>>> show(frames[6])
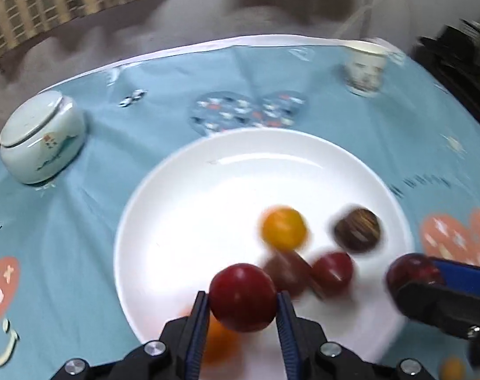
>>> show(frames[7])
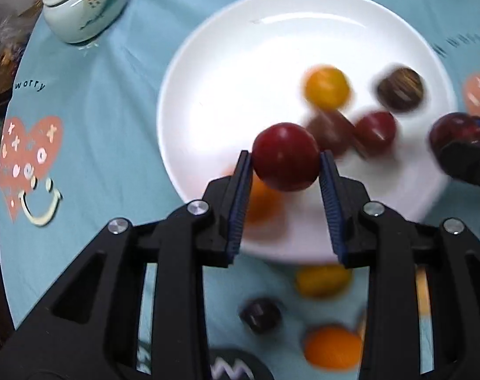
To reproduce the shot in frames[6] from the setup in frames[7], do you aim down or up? up
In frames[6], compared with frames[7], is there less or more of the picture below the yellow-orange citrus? less
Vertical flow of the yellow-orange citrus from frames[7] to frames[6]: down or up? down
